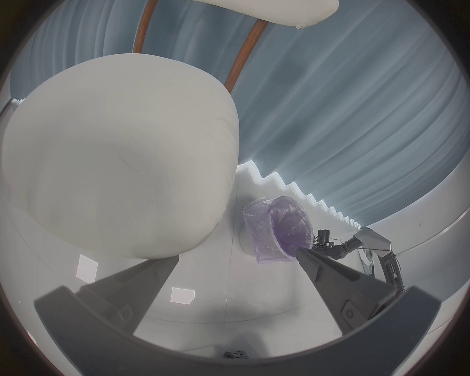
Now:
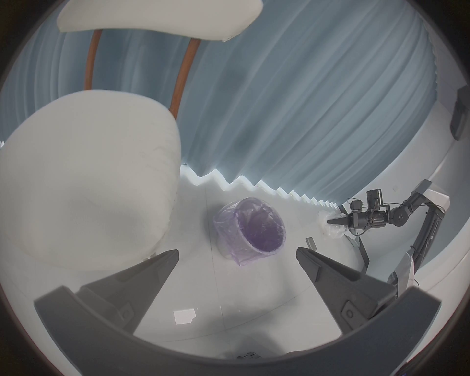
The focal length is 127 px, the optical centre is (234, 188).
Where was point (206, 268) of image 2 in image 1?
[223, 257]
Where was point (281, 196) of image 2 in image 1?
[310, 202]
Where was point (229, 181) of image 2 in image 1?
[263, 175]
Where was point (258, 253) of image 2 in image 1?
[284, 256]
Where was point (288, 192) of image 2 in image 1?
[317, 200]
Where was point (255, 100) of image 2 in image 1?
[310, 97]
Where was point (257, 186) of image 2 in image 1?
[288, 187]
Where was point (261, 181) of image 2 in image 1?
[294, 182]
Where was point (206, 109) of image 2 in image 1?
[257, 96]
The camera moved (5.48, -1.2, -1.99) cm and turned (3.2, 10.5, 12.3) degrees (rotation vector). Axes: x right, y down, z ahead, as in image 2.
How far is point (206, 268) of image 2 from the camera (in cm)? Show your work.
Match in image 1: (223, 257)
Lens distortion: too large to triangulate
Estimated depth ≈ 50.6 cm
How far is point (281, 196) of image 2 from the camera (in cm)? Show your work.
Match in image 1: (310, 202)
Lens distortion: too large to triangulate
Estimated depth ≈ 108.1 cm
